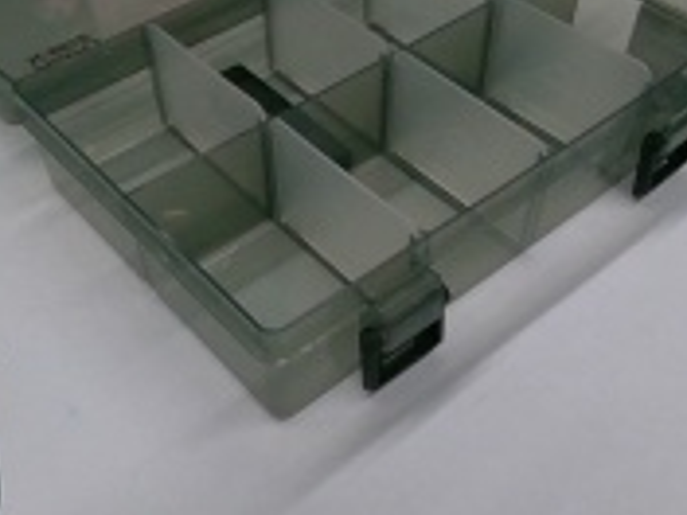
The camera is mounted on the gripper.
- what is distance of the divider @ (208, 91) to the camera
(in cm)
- approximately 26.6 centimetres
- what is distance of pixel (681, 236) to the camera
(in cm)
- approximately 27.1 centimetres
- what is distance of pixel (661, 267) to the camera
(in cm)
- approximately 26.1 centimetres
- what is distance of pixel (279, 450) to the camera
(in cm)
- approximately 21.8 centimetres
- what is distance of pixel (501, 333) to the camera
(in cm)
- approximately 24.4 centimetres
